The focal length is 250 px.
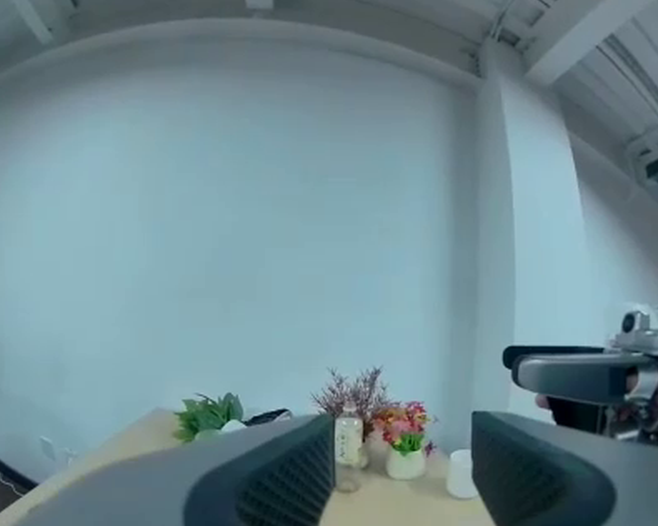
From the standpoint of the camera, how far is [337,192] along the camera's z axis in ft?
3.54

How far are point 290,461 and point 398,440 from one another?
58.1 centimetres

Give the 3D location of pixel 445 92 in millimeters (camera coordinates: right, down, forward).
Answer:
(601, -1017, 1228)

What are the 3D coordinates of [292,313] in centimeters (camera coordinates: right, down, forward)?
(-14.5, 19.2, 97.9)

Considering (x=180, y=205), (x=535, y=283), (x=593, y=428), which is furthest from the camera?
(x=180, y=205)

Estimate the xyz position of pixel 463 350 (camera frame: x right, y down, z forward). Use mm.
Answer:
(597, 394, 972)

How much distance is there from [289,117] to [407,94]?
2.057 feet

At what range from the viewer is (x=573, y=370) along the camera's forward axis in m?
0.10

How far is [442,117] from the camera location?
1.19m

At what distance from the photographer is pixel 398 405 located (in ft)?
1.96

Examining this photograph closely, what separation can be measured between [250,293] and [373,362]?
552 millimetres

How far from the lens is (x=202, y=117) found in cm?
111.5

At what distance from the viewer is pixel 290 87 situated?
115.9cm

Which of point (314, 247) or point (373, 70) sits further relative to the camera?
point (373, 70)

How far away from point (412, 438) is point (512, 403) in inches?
20.23

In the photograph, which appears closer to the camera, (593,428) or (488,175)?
(593,428)

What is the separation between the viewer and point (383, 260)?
103.6cm

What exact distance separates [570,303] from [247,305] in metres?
1.38

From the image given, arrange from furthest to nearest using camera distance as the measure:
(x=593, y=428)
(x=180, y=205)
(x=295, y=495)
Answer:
(x=180, y=205) → (x=593, y=428) → (x=295, y=495)

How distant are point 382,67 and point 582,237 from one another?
4.578ft

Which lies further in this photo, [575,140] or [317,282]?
[575,140]

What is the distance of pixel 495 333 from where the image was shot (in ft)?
2.81

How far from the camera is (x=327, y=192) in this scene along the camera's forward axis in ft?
3.53
